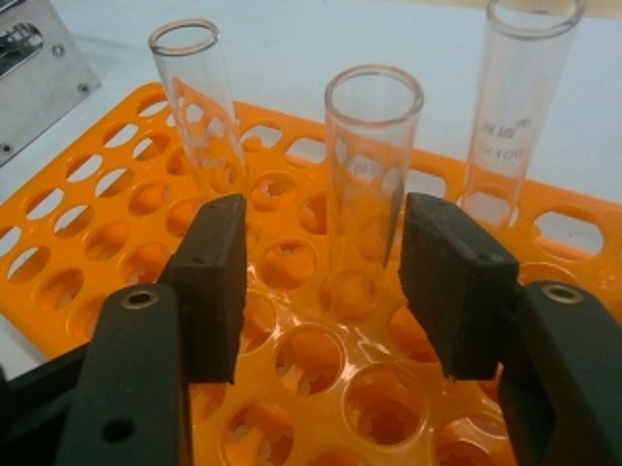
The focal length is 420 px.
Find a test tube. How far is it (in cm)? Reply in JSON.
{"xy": [185, 47], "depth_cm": 8.7}
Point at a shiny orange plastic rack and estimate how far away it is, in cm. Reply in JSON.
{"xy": [343, 399], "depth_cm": 10.4}
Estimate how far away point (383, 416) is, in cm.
10.2
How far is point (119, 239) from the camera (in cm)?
15.7
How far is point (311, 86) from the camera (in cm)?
26.8
